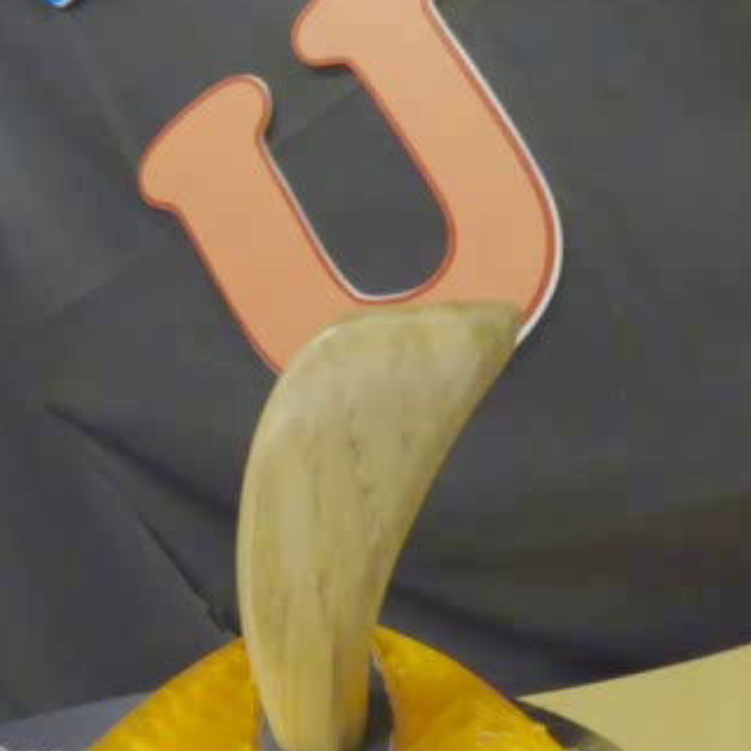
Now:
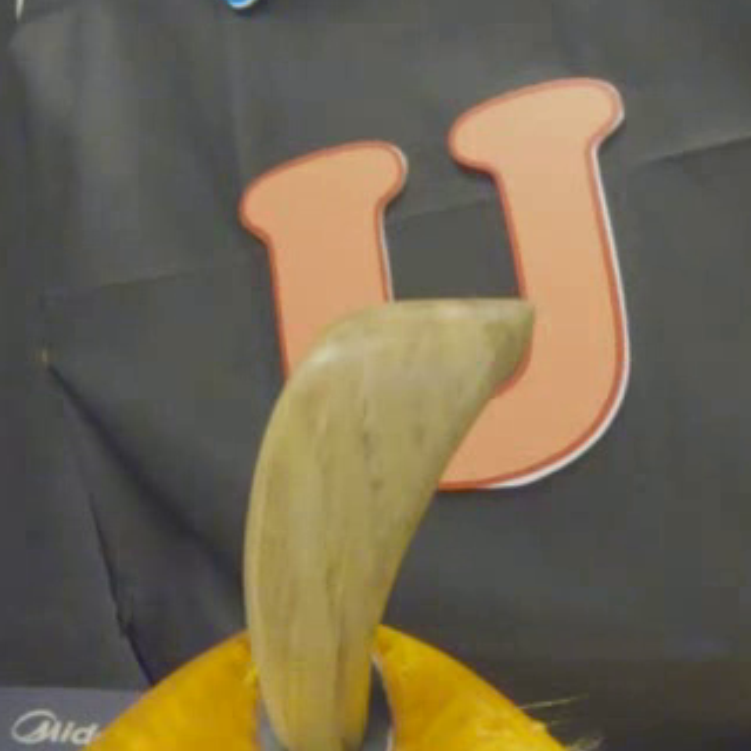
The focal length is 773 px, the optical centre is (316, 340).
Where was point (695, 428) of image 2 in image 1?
[660, 242]
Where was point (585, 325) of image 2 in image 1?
[495, 173]
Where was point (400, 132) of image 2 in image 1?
[249, 59]
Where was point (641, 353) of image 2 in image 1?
[561, 185]
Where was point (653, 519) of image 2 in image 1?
[661, 346]
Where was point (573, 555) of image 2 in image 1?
[600, 406]
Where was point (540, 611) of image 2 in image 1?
[596, 471]
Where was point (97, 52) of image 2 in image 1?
out of view
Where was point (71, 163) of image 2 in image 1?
out of view
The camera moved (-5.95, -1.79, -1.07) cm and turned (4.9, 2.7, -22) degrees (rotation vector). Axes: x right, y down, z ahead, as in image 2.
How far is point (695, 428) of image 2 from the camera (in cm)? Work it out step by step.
Match in image 1: (660, 242)
Lens distortion: too large to triangulate
Depth by eye ≈ 50.5 cm
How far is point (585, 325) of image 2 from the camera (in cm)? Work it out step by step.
Match in image 1: (495, 173)
Lens distortion: too large to triangulate
Depth by eye ≈ 54.8 cm
